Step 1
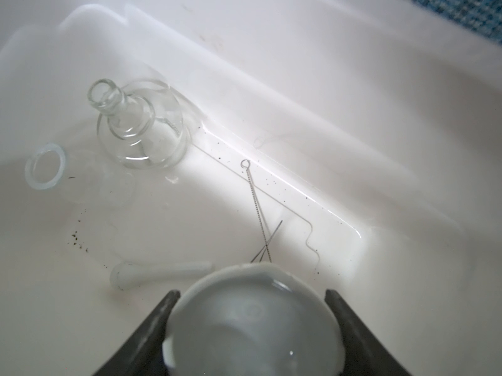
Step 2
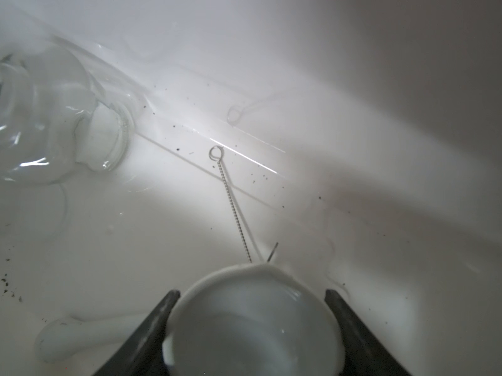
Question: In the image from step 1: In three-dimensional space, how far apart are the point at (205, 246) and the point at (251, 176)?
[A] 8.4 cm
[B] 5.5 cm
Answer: A

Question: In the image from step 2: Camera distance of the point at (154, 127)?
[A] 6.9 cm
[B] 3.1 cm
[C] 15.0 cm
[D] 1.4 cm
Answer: C

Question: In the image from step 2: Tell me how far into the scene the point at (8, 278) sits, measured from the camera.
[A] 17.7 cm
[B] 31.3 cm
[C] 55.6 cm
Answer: A

